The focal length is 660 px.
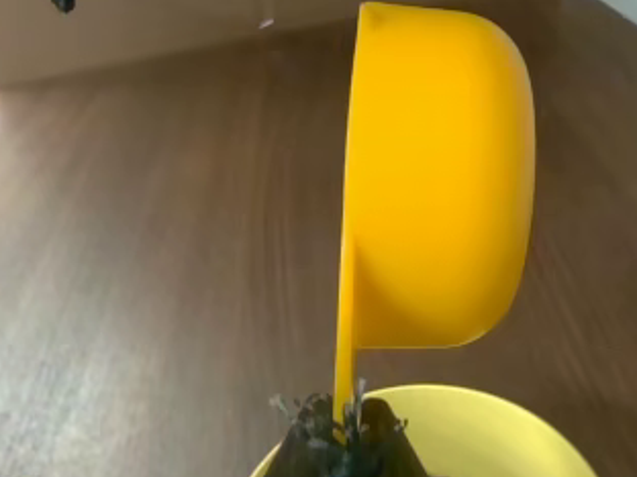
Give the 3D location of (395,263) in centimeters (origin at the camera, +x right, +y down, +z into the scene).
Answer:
(1.2, 0.4, 10.1)

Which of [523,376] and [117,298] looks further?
[117,298]

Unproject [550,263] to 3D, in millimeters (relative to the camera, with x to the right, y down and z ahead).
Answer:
(149, 16, 418)

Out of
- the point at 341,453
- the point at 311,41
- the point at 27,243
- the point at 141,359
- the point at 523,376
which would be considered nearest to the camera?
the point at 341,453

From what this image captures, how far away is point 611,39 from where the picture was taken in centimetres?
68.8

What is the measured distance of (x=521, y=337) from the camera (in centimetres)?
37.4

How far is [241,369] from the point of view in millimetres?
397

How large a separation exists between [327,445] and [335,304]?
13.68 inches

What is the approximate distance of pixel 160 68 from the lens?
86.8cm

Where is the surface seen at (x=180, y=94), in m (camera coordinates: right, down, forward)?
(-0.161, -0.170, 0.778)

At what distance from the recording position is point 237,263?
48.4cm

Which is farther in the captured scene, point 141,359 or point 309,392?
point 141,359

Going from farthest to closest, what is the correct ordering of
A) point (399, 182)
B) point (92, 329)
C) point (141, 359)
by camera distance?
point (92, 329), point (141, 359), point (399, 182)

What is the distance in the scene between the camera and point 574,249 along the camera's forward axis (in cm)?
42.5

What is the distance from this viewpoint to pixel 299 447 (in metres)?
0.08

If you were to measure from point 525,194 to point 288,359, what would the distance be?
307 millimetres

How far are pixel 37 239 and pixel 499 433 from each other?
44.9cm

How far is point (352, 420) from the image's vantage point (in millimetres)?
86

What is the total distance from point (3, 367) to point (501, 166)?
1.380 ft

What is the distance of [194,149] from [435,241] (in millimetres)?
575

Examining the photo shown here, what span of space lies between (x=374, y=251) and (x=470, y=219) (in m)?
0.01

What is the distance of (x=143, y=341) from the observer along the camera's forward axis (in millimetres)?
435

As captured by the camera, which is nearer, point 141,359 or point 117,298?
point 141,359
